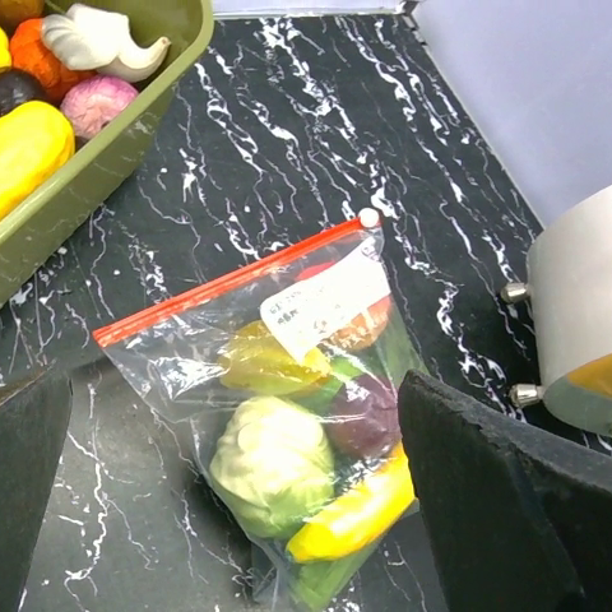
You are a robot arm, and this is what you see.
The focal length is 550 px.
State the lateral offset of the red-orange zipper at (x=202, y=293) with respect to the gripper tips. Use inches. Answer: Left by 1.1 in.
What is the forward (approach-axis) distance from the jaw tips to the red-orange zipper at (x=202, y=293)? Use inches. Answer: 7.8 in.
